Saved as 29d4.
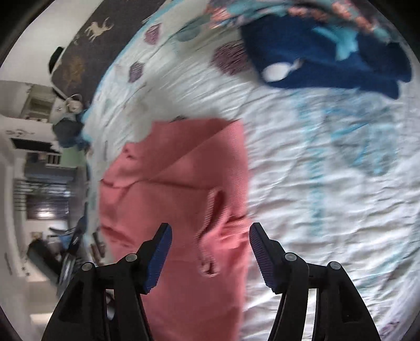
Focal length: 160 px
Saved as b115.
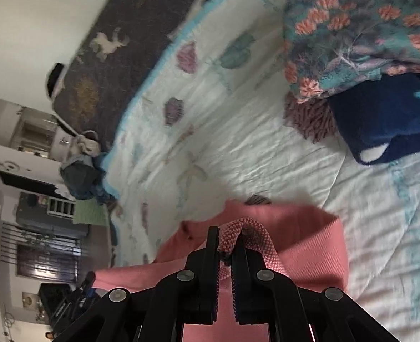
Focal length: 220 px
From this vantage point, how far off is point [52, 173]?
254.6cm
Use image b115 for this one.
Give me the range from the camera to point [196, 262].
9.5cm
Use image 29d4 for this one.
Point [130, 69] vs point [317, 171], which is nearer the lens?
point [317, 171]
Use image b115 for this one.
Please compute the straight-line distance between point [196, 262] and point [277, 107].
26.4cm
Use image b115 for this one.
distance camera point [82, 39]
88.3cm
